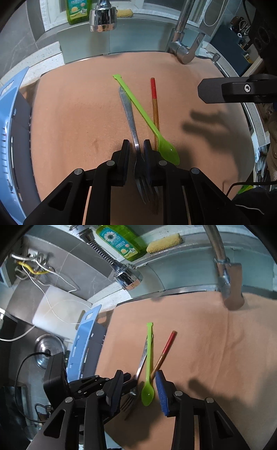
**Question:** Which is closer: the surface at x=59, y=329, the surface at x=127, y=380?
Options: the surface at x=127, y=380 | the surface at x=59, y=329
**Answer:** the surface at x=127, y=380

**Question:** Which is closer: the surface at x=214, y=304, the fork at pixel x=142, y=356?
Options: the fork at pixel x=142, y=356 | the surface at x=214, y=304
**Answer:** the surface at x=214, y=304

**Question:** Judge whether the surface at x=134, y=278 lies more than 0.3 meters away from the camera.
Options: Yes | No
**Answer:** No

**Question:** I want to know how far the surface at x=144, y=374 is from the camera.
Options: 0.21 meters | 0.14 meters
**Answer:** 0.21 meters

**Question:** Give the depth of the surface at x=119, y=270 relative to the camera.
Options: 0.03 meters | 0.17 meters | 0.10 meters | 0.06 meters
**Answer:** 0.17 meters

